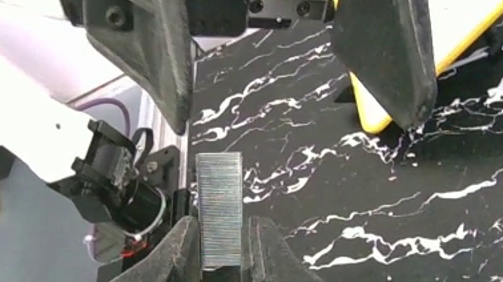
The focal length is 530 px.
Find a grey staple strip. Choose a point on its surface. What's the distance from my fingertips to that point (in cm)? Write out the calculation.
Where the fingertips would meet: at (223, 226), depth ≈ 14.9 cm
Grey staple strip: at (217, 169), depth ≈ 14.7 cm
Forward = object depth − fingertip depth = 14.7 − 14.9 = -0.2 cm
Right of the fingertips ≈ -0.2 cm
Down from the fingertips ≈ -1.6 cm
Total distance = √(forward² + right² + down²) = √((-0.2)² + (-0.2)² + (-1.6)²) = 1.6 cm
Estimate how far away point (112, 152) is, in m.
0.54
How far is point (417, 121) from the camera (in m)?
0.15
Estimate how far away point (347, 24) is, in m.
0.19
